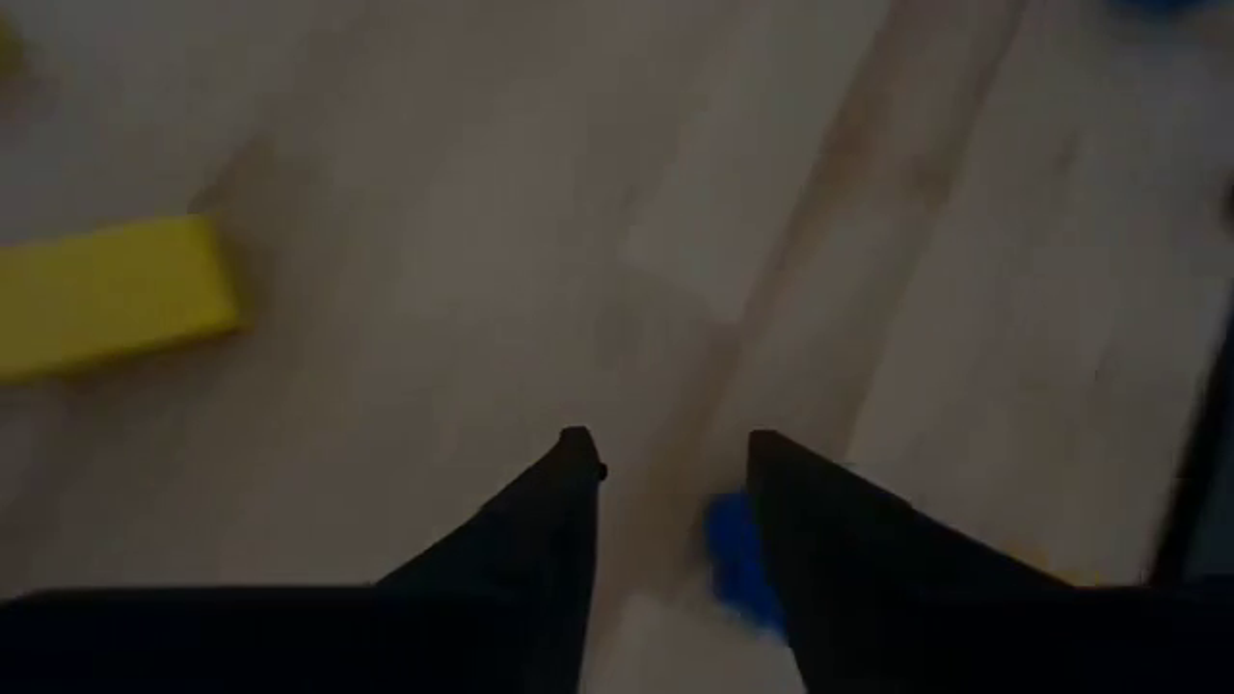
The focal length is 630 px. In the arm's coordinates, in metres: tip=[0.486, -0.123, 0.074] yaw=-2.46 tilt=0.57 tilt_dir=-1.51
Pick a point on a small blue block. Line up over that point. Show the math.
Small blue block: at (733, 560)
Going straight down, the gripper lands at: (576, 446)
Gap right in the image ~ 0.041 m
Gap up in the image ~ -0.031 m
Image right, in the arm's axes = (cos(yaw), sin(yaw)) = (cos(-2.46), sin(-2.46)) = (-0.777, -0.630)
Image up, in the arm's axes = (-sin(yaw), cos(yaw)) = (0.630, -0.777)
Move = gap right * image right + gap up * image up = 0.041 * (-0.777, -0.630) + (-0.031) * (0.630, -0.777) = (-0.051, -0.002) m
Target = tip + move = (0.486, -0.123) + (-0.051, -0.002) = (0.435, -0.125) m
Distance to move = sqrt((-0.051)**2 + (-0.002)**2) = 0.051 m
Lined up to begin with (within 0.02 m)? 0.051 >= 0.02, so no
